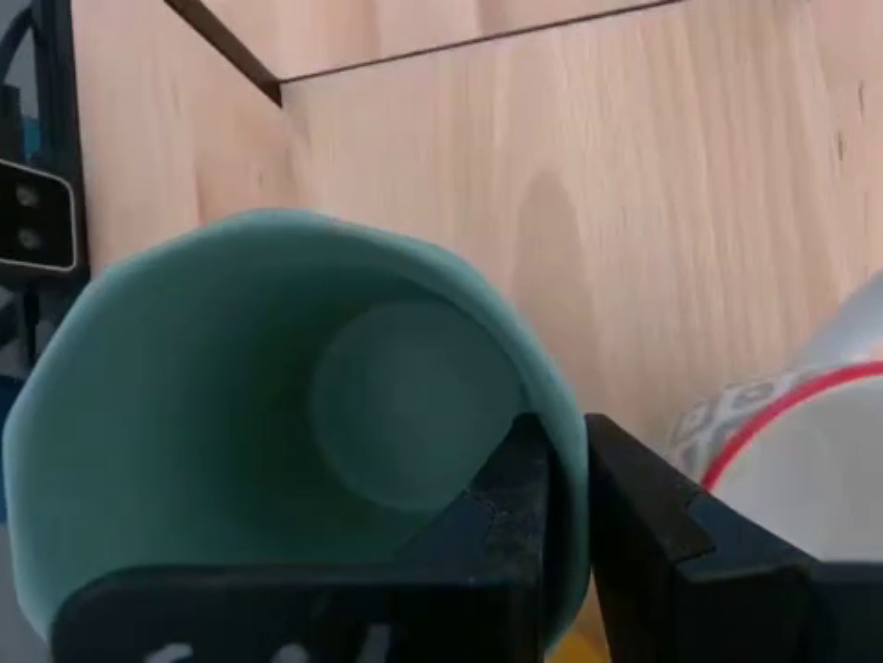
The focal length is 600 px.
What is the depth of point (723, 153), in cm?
21.1
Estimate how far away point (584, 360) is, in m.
0.214
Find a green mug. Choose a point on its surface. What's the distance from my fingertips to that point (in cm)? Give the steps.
Where the fingertips would meet: at (569, 437), depth ≈ 10.9 cm
Green mug: at (289, 374), depth ≈ 15.1 cm
Ahead = object depth - fingertip depth = 15.1 - 10.9 = 4.2 cm
Right of the fingertips ≈ -6.7 cm
Down from the fingertips ≈ -0.9 cm
Total distance = √(ahead² + right² + down²) = √(4.2² + (-6.7)² + (-0.9)²) = 8.0 cm
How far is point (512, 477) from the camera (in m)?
0.079
